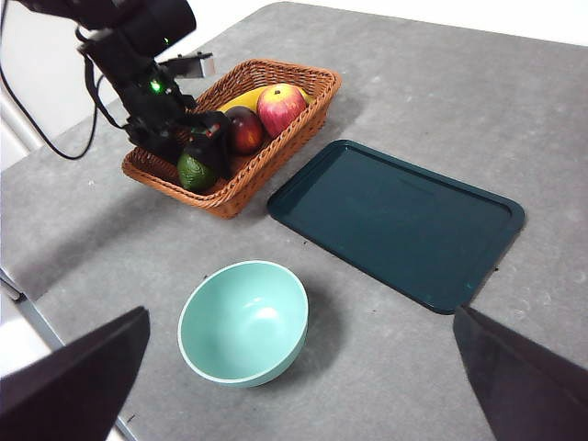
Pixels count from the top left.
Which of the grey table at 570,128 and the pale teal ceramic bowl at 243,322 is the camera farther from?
the grey table
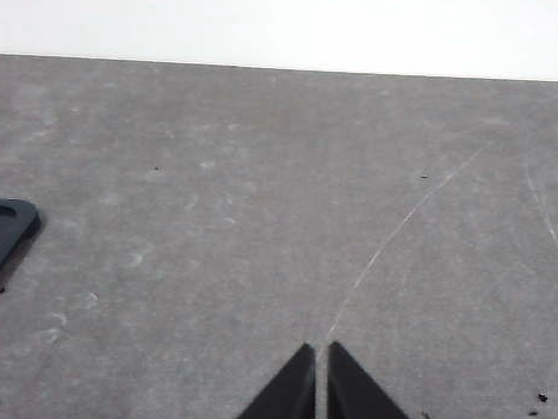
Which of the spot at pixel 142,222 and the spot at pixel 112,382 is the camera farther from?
the spot at pixel 142,222
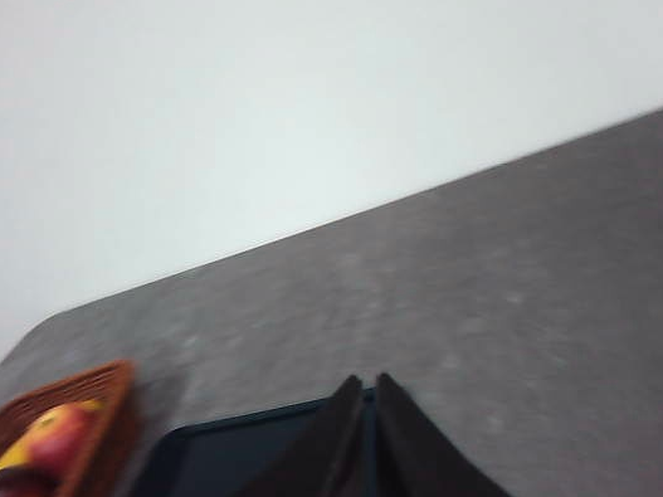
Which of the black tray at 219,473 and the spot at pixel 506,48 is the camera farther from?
the spot at pixel 506,48
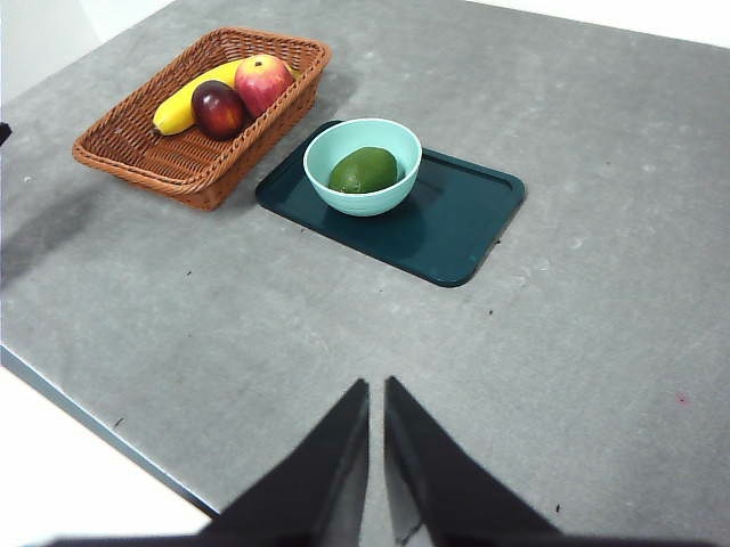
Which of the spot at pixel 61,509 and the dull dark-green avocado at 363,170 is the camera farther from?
the dull dark-green avocado at 363,170
